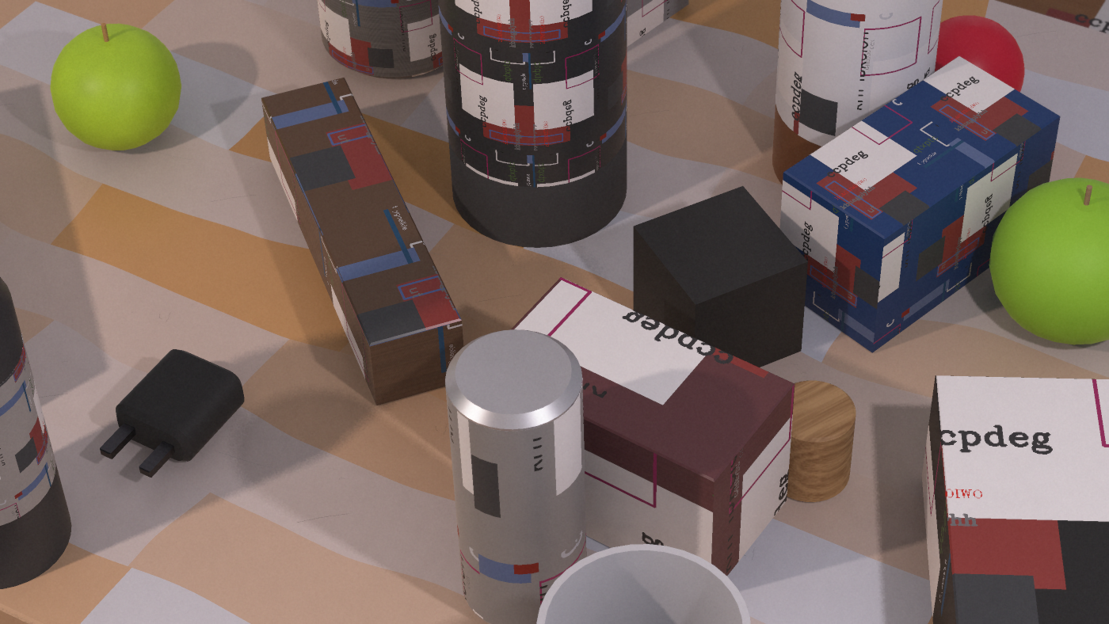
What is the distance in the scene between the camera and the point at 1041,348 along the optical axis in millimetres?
1082

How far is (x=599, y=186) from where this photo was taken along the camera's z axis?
44.29 inches

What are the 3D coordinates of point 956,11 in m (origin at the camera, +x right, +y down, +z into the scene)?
(0.218, -0.163, 1.262)

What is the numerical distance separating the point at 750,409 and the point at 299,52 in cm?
40.9

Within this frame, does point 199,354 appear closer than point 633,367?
No

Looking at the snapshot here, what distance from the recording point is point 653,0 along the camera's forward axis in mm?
1243

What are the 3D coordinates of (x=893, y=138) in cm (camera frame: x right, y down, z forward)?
(15.7, -8.0, 107.6)

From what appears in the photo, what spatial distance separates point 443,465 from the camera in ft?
3.409

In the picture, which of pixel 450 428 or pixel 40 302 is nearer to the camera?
pixel 450 428

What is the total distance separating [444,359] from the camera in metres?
1.060

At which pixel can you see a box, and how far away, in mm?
(670, 430), 948 mm

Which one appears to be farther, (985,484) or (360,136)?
(360,136)

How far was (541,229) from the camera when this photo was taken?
1129mm

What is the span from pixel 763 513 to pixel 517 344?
0.158 metres

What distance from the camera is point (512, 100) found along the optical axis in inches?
42.22

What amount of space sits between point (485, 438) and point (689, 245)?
0.204 meters

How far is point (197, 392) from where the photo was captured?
104.3 centimetres

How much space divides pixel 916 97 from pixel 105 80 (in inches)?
15.67
